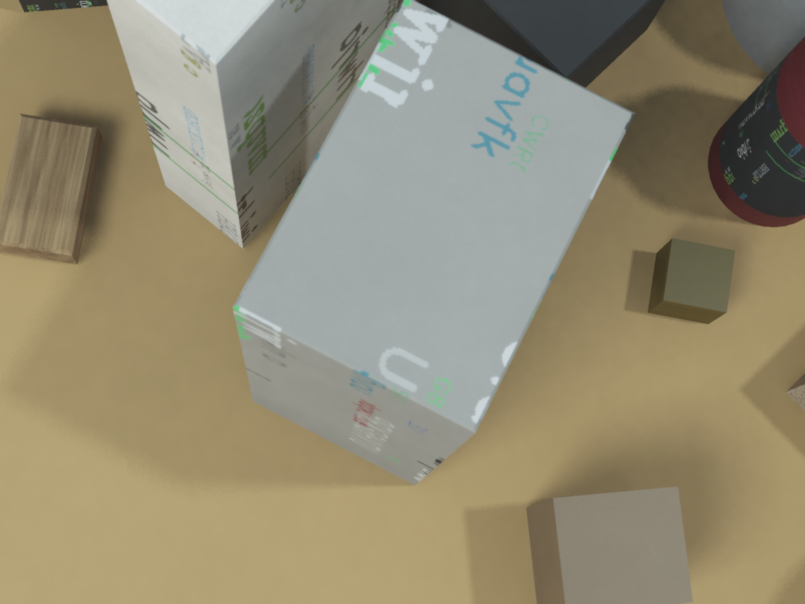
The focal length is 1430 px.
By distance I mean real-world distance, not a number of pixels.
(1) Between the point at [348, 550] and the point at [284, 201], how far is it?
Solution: 5.1 inches.
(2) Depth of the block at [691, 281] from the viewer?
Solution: 20.1 inches.
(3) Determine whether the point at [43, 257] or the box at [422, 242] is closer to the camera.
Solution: The box at [422, 242].
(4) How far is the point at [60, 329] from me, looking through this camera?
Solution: 20.2 inches.
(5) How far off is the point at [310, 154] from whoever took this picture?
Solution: 20.1 inches.
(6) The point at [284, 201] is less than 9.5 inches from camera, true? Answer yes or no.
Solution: No.
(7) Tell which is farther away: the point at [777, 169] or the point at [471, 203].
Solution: The point at [777, 169].
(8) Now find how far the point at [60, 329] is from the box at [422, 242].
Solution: 8.3 inches.
